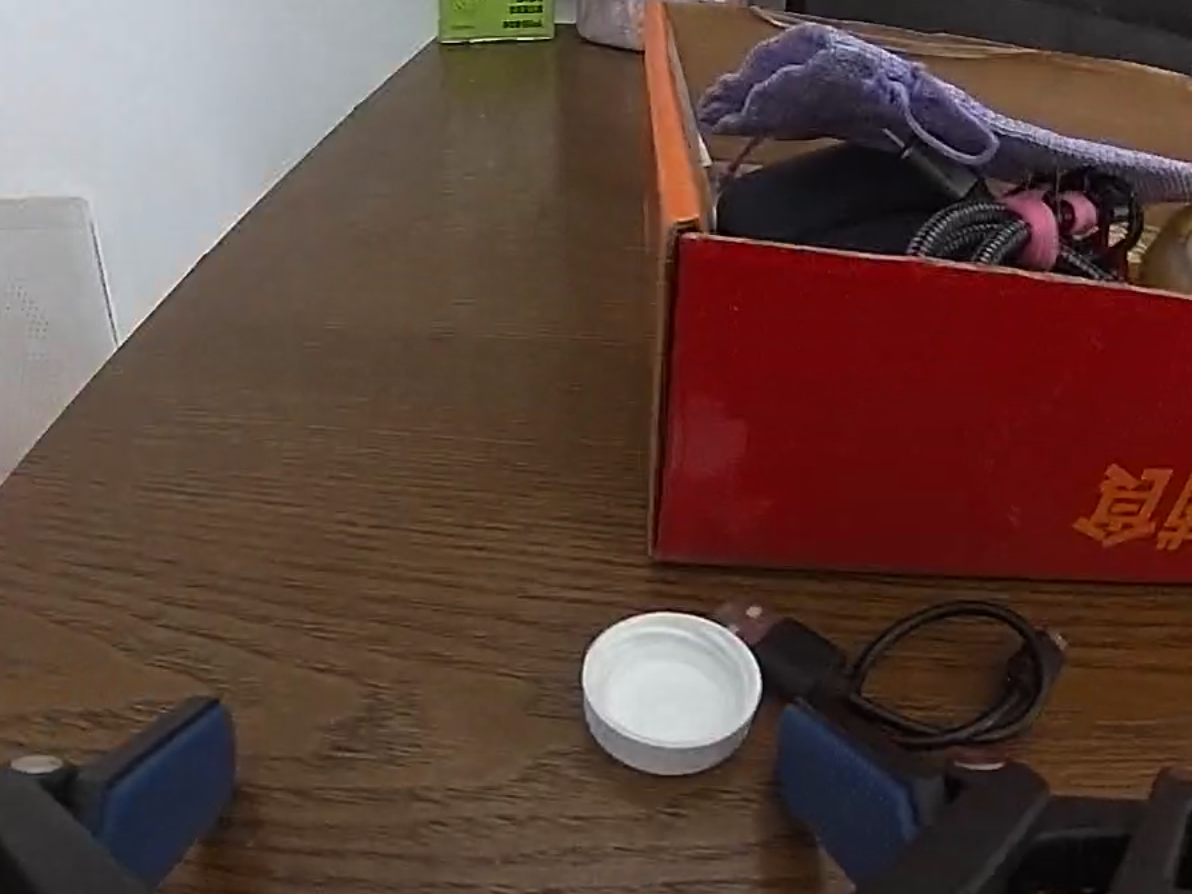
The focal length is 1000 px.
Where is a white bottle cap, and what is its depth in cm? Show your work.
Location: (668, 682)
Endpoints: (583, 693), (760, 693)
Size in pixels = 760 - 583 = 177 px
Actual size: about 2.9 cm
Depth = focal length * actual size / size in pixels = 1000 * 2.9 / 177 = 16.4 cm
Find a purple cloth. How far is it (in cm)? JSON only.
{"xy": [818, 80], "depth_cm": 20.2}
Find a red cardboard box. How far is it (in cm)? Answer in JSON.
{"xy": [854, 411], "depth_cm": 16.5}
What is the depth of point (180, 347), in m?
0.275
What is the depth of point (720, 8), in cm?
32.9
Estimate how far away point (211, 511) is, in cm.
21.5
